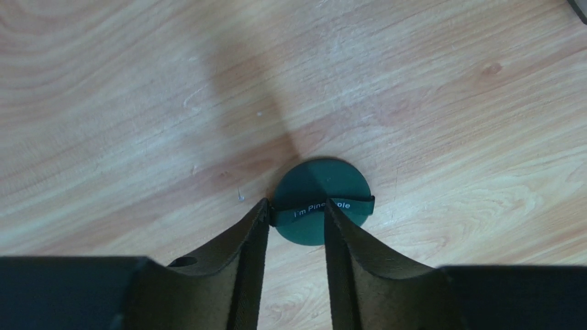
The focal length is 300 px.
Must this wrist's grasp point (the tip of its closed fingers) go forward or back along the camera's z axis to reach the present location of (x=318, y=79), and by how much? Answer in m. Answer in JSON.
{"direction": "back", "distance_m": 0.022}

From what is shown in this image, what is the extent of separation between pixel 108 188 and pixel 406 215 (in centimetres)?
15.4

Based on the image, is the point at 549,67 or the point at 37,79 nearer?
the point at 37,79

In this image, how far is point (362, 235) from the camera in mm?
99

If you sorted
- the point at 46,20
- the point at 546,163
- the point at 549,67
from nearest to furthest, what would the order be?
1. the point at 46,20
2. the point at 549,67
3. the point at 546,163

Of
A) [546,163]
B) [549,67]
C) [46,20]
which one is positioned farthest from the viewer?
[546,163]

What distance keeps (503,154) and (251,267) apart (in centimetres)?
14.6

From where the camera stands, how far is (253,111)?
13.0 cm

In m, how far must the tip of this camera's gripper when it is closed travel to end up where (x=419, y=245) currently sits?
0.087

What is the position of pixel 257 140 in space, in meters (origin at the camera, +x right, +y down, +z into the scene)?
(-0.019, -0.013, 0.136)

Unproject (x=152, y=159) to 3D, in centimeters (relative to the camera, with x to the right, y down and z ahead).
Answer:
(-6.5, -0.4, 13.3)

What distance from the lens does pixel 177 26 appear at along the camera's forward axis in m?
0.111

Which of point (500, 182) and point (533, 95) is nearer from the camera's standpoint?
point (533, 95)

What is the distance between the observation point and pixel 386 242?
17.7 cm

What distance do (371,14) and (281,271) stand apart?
0.141 metres

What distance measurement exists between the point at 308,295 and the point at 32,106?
0.558ft

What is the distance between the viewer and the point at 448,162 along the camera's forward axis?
0.157 m

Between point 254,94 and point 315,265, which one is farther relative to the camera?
point 315,265

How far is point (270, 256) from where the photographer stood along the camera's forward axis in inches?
6.67

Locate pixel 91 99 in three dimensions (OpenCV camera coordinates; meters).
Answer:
(-0.083, -0.028, 0.119)

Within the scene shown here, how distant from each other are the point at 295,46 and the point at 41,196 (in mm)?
133

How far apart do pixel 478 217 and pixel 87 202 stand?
0.695 ft

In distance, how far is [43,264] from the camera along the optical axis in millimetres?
34

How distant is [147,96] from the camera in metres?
0.121

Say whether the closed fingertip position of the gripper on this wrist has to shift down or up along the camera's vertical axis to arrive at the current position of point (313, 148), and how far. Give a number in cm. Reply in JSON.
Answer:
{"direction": "up", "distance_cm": 2.8}

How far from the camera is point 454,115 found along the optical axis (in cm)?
14.5

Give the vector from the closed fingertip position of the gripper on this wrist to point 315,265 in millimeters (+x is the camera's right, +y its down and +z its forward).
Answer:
(12, 39, 29)
